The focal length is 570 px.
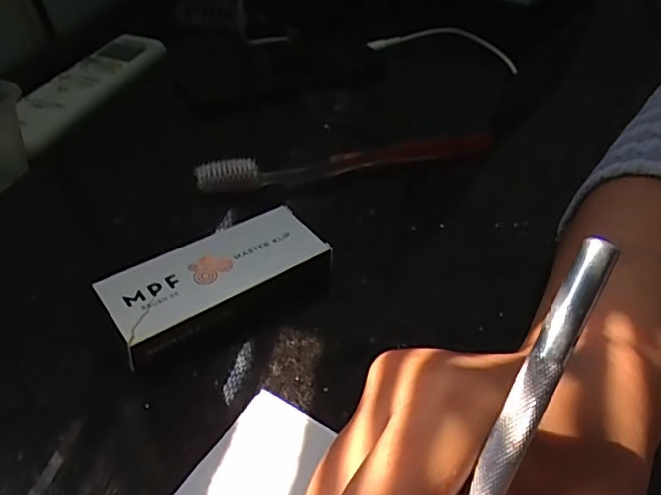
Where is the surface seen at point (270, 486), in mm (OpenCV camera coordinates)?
(-22, 87, 206)

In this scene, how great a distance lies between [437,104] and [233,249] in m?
0.43

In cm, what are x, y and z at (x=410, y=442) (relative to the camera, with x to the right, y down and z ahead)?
(1.7, 4.2, 12.3)

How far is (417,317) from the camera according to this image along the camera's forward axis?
0.891 ft

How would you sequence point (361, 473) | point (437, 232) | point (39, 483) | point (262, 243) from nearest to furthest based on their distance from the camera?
point (361, 473), point (39, 483), point (262, 243), point (437, 232)

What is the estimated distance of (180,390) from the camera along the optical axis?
0.760 ft

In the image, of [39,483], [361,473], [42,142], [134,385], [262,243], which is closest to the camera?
[361,473]

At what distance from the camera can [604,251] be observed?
0.12 meters

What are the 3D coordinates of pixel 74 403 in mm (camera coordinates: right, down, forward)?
(-102, 62, 225)

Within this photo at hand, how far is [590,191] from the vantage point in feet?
0.85

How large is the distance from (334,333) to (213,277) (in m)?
0.06

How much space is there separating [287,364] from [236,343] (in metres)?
0.02

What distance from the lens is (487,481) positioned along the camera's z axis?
0.12 metres

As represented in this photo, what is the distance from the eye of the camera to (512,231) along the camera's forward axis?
1.043ft

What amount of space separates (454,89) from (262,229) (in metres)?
0.40

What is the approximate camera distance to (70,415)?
0.22 metres

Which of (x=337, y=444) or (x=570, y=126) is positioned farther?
(x=570, y=126)

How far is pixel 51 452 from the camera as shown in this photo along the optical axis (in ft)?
0.69

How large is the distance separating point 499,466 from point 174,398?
0.481 ft

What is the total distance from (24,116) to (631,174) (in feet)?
1.21

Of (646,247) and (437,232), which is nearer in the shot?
(646,247)

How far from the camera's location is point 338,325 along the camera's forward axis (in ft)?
0.86
